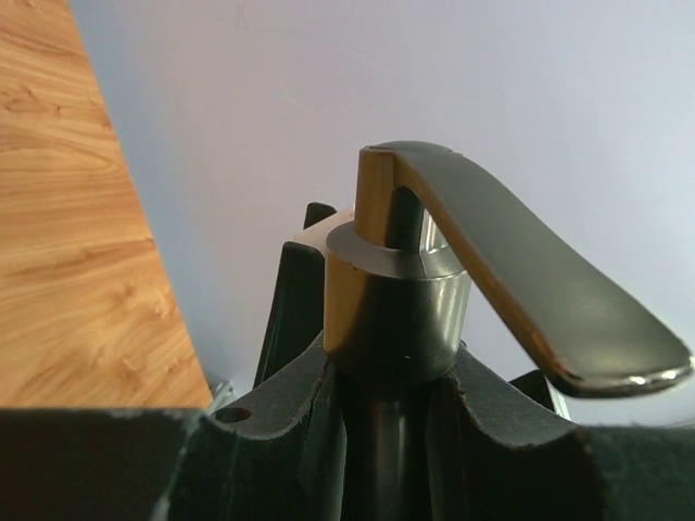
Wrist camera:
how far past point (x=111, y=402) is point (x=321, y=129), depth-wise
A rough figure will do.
roughly 19 cm
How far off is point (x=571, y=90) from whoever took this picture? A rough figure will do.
roughly 66 cm
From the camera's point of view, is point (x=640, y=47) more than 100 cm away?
no
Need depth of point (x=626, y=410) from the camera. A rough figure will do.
roughly 74 cm
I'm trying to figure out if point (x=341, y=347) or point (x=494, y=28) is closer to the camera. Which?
point (x=341, y=347)
